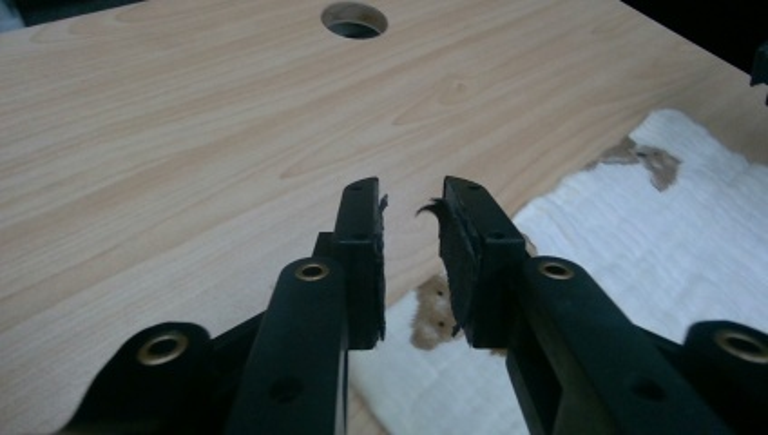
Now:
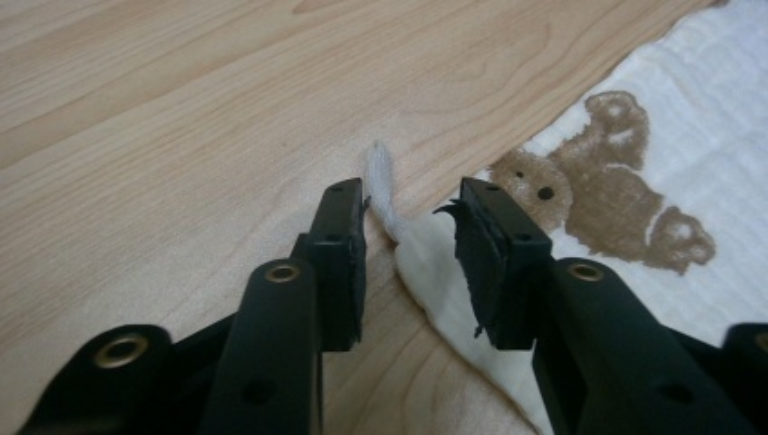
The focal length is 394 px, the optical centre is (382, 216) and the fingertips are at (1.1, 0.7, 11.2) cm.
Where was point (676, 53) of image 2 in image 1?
[559, 205]
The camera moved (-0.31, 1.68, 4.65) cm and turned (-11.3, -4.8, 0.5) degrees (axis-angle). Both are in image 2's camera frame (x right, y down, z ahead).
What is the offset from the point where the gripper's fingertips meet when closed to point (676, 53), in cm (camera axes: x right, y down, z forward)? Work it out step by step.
Match in image 1: (559, 205)
Lens distortion: small
Without the rotation = (559, 205) rotated by (11.3, 4.8, -0.5) degrees = (605, 122)
Shift in x = 605 - 676 = -71 px
Pixels from centre = 605 - 382 = 223 px
Depth = (focal length * move right - pixels from centre * move ahead) / shift = (394 * (-0.31) - 223 * 4.65) / (-71) = (-122.14 - 1036.95) / (-71) = -1159.09 / (-71) = 16.3 cm
Right of the camera = (x - centre x) * depth / focal length = (676 - 382) * 16.3 / 394 = 12.2 cm
Down from the camera = (y - centre y) * depth / focal length = (53 - 216) * 16.3 / 394 = -6.7 cm
Offset = (right, down, depth) - fingertips = (12.2, -6.7, 16.3) - (1.1, 0.7, 11.2) = (11.1, -7.4, 5.1) cm
Between the fingers? no
